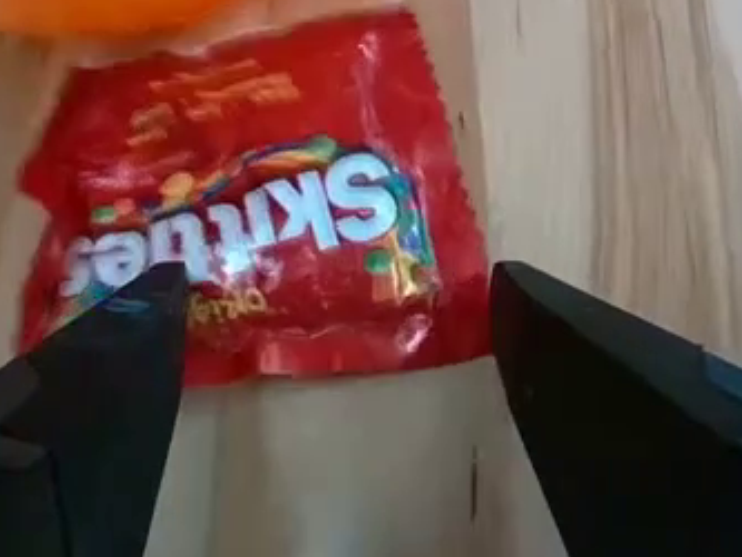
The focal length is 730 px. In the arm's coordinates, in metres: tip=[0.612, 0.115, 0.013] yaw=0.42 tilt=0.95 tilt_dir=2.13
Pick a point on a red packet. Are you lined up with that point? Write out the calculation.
Red packet: at (248, 239)
Where the gripper would land if it went straight down: (357, 303)
Gap right in the image ≈ -0.016 m
Gap up in the image ≈ 0.010 m
Image right, in the arm's axes = (cos(yaw), sin(yaw)) = (cos(0.42), sin(0.42)) = (0.913, 0.408)
Image up, in the arm's axes = (-sin(yaw), cos(yaw)) = (-0.408, 0.913)
Move = gap right · image right + gap up · image up = -0.016 · (0.913, 0.408) + 0.010 · (-0.408, 0.913) = (-0.019, 0.003) m
Target = tip + move = (0.612, 0.115) + (-0.019, 0.003) = (0.593, 0.118) m
Length of the move = √((-0.019)² + 0.003²) = 0.019 m
Lined up (within 0.02 m)? 0.019 < 0.02, so yes
